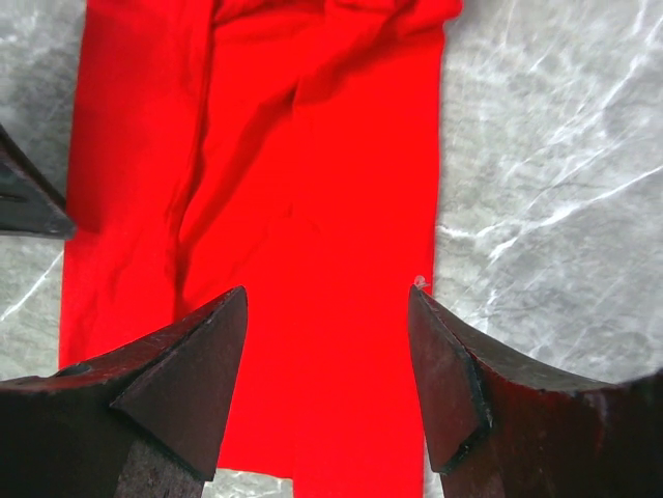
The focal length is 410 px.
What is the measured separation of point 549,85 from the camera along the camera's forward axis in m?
0.251

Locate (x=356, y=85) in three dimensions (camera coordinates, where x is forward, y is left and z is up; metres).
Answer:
(0.260, -0.011, 0.103)

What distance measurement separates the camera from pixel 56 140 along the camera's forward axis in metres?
0.299

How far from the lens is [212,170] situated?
0.919 ft

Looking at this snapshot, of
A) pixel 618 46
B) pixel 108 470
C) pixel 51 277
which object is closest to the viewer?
pixel 108 470

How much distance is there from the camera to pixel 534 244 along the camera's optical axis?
265mm

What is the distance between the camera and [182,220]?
0.289 meters

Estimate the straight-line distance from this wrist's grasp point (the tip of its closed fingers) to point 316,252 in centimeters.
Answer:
13.3

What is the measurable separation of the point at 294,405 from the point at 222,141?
19.5 centimetres

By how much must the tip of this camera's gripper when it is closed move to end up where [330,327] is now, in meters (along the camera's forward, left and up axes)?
(0.139, 0.001, -0.038)

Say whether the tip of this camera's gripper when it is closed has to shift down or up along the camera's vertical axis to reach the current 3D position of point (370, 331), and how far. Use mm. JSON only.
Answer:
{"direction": "down", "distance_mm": 40}

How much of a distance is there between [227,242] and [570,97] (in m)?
0.243

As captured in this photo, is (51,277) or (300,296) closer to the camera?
(300,296)

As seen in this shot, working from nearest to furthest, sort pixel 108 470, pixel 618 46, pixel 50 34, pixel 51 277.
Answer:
1. pixel 108 470
2. pixel 618 46
3. pixel 50 34
4. pixel 51 277

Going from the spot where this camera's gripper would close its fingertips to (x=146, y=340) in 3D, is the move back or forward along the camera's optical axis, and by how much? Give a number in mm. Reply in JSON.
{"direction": "back", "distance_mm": 54}

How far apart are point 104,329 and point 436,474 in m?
0.289

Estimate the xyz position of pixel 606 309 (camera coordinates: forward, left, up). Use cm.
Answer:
(26.5, -17.5, -4.1)

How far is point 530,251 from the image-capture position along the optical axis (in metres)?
0.266

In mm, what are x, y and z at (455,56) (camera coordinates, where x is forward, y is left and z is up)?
(256, -73, 120)

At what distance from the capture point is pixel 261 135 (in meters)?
0.273

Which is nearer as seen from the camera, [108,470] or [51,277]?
[108,470]

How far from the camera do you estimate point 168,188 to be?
286 millimetres

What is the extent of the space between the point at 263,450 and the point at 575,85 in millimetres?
331

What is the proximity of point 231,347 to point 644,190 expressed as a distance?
0.266 metres

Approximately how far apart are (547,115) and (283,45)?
0.174 metres

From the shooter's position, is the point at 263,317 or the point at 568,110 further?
the point at 263,317

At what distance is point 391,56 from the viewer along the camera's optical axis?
10.00 inches
